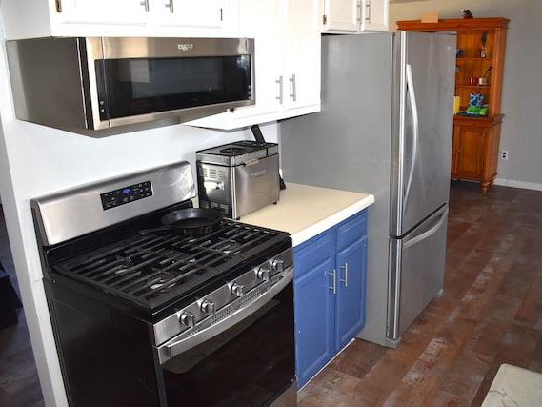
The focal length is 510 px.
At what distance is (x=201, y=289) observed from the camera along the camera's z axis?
67.6 inches

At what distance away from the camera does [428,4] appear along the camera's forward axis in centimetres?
620

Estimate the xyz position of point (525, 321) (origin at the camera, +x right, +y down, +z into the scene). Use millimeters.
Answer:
(1564, 726, 3110)

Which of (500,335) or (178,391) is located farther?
(500,335)

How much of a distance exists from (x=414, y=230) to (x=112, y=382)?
1783 mm

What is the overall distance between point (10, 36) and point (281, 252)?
1230 millimetres

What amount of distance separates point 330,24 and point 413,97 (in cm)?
57

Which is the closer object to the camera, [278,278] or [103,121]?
[103,121]

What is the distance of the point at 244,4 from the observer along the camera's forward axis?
2.13 metres

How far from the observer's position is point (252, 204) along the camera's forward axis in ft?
8.00

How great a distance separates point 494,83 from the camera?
5.61 meters

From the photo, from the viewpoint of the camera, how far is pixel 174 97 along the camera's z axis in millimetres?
1760

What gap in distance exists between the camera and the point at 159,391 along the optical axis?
1.63 metres

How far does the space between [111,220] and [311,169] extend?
1.25 m

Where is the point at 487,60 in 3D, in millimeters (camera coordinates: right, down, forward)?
(2482, -1640, 5818)

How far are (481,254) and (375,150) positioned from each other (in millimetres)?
2024

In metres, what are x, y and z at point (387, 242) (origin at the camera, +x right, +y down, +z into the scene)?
(0.63, 0.21, 2.74)

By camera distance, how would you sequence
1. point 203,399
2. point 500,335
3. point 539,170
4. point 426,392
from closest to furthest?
point 203,399
point 426,392
point 500,335
point 539,170

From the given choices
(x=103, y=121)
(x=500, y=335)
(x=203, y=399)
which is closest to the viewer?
(x=103, y=121)

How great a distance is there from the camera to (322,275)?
2455mm

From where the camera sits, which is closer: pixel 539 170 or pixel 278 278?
pixel 278 278

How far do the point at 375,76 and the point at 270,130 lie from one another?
0.70 m

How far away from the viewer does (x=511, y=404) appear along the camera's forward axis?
4.79 feet
